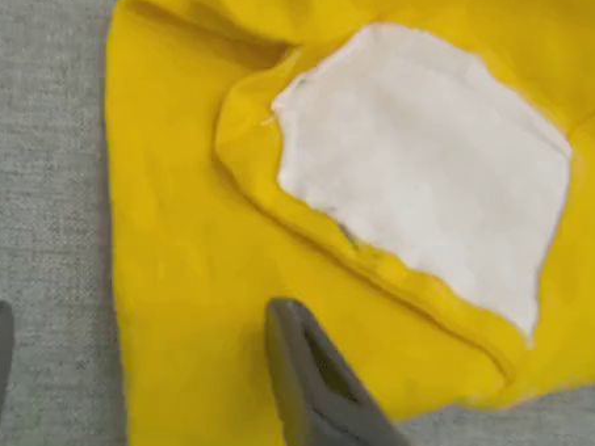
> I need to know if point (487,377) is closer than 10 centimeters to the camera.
no
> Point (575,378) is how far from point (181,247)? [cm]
~8.2 centimeters
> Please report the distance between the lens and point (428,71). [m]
~0.151 meters
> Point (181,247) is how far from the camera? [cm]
~12.0 centimeters
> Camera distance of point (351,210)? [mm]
~128 millimeters
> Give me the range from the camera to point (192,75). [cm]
~13.6 centimeters
